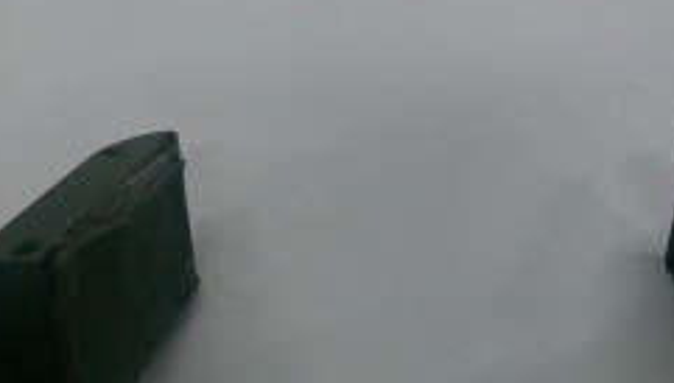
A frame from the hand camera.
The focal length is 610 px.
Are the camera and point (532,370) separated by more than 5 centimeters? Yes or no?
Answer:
yes
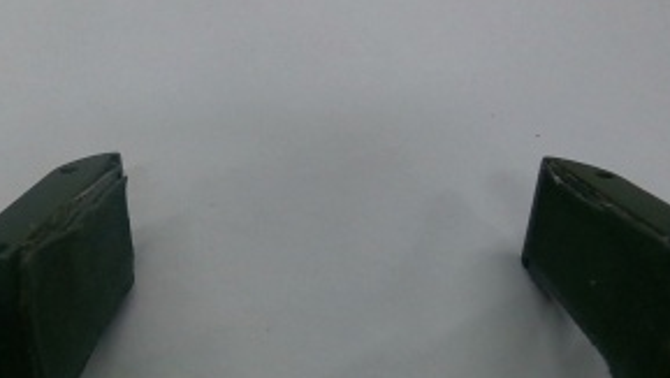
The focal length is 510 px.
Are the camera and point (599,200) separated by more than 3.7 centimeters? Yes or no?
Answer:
yes
